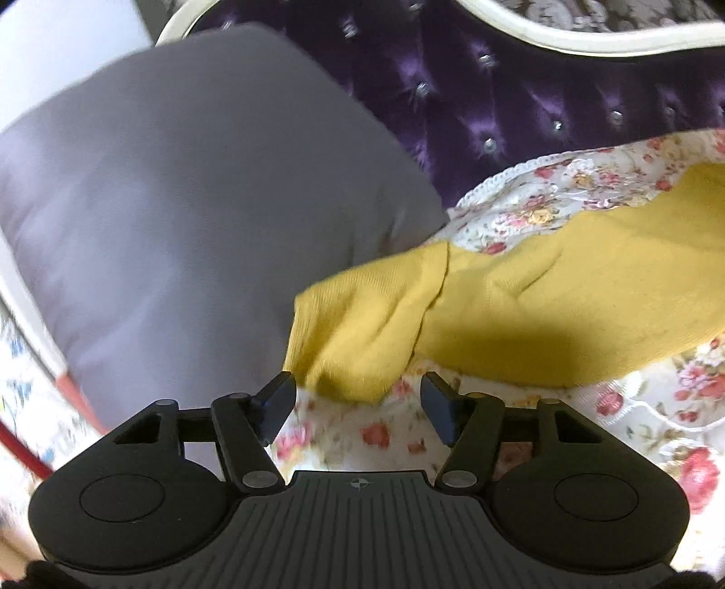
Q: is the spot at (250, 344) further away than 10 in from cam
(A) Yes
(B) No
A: B
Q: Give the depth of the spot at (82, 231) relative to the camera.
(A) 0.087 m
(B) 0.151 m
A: B
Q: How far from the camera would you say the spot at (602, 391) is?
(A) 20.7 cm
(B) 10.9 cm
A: B
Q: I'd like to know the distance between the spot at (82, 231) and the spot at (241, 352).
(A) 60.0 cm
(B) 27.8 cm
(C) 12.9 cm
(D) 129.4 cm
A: C
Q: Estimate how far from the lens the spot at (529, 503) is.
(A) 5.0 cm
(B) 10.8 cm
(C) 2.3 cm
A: A
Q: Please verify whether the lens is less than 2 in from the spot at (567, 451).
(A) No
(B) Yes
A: A
